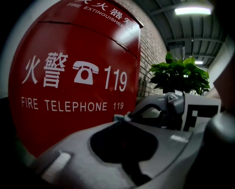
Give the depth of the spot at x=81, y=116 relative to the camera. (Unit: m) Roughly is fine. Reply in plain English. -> The spot at x=81, y=116 appears at a camera distance of 0.09m.
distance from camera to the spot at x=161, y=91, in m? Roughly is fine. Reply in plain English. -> The distance from the camera to the spot at x=161, y=91 is 1.05m.
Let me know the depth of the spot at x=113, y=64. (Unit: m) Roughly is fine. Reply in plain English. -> From where the picture was taken, the spot at x=113, y=64 is about 0.12m away.
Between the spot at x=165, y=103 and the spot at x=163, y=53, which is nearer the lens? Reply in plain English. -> The nearer to the camera, of the spot at x=163, y=53 and the spot at x=165, y=103, is the spot at x=165, y=103.
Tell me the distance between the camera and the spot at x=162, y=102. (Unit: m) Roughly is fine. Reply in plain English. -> The spot at x=162, y=102 is at a depth of 0.10m.
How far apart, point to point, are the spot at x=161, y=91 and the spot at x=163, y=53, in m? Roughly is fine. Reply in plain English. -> A string stretched from the spot at x=161, y=91 to the spot at x=163, y=53 would measure 1.12m.
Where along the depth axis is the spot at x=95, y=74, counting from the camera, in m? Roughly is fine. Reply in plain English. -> Seen from the camera, the spot at x=95, y=74 lies at a depth of 0.10m.
